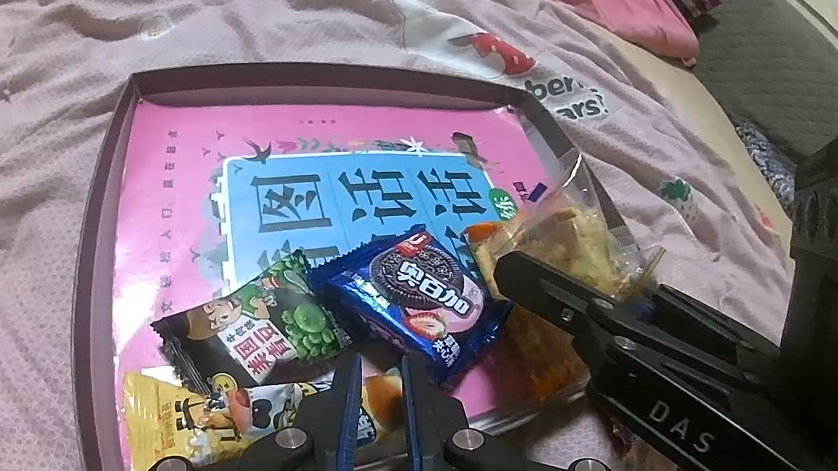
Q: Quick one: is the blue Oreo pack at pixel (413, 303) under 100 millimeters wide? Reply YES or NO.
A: YES
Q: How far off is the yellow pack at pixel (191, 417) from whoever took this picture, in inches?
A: about 3.8 inches
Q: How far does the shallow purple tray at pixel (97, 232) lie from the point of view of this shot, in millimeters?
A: about 137 millimeters
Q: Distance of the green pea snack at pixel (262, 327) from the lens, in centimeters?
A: about 13.9 centimeters
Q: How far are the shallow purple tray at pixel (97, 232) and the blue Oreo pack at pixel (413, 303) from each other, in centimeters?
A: about 14.1 centimeters
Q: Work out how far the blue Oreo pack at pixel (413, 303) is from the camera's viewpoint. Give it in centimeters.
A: about 15.6 centimeters
